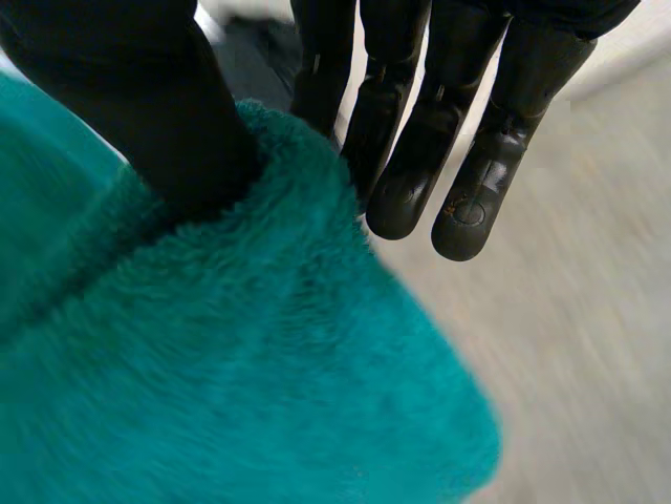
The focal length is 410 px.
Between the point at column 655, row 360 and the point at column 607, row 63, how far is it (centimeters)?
53.5cm

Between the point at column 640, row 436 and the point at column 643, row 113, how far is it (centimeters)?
49.6cm

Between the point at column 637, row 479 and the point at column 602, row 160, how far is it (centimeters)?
46.0cm

